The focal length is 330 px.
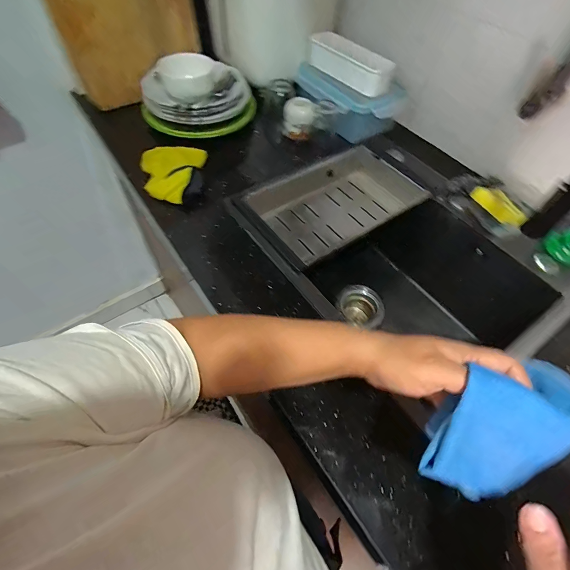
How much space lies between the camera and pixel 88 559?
163mm

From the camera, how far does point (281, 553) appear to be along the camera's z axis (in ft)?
0.79

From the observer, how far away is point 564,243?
556 mm

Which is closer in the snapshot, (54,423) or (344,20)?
(54,423)

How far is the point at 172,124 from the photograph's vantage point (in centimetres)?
71.0

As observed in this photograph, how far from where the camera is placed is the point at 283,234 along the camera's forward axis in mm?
656

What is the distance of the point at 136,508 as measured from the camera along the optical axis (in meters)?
0.19

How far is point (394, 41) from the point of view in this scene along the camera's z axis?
95.0 centimetres

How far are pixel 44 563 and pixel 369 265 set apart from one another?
678mm

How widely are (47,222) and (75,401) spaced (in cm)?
100.2

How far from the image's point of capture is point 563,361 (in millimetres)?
590

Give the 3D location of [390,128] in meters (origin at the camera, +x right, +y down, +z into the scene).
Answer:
(0.246, -0.363, 0.756)

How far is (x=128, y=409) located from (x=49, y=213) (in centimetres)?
98.4

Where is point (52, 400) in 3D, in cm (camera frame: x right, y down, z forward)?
(-14.2, 7.0, 19.9)

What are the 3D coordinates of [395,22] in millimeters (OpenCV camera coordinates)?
(310, -739, 918)

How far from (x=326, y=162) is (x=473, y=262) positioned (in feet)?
1.16

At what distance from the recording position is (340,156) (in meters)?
0.70

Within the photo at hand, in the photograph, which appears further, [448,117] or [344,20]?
[344,20]

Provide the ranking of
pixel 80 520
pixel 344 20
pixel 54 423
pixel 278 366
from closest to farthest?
pixel 80 520
pixel 54 423
pixel 278 366
pixel 344 20

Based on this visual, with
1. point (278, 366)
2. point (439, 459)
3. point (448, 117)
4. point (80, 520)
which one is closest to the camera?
point (80, 520)

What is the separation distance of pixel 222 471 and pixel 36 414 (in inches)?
4.92

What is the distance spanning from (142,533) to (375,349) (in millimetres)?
197

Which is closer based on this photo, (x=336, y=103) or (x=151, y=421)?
(x=151, y=421)
